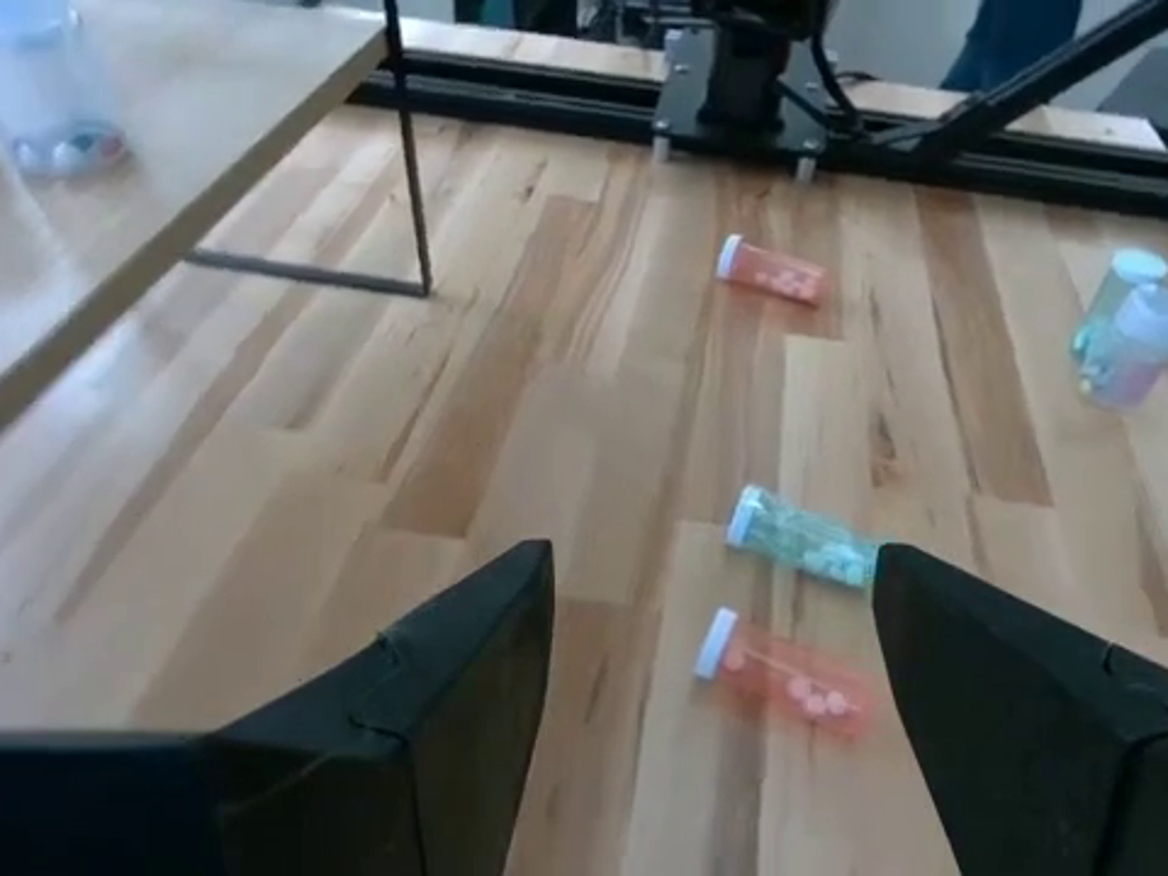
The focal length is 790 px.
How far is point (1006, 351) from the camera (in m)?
0.447
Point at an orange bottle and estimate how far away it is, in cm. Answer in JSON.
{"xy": [753, 266], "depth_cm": 46.2}
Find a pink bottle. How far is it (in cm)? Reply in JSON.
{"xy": [753, 660], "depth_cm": 30.2}
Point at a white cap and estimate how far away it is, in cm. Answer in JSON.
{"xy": [726, 619], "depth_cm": 29.3}
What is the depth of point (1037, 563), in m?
0.346
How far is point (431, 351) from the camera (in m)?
0.409
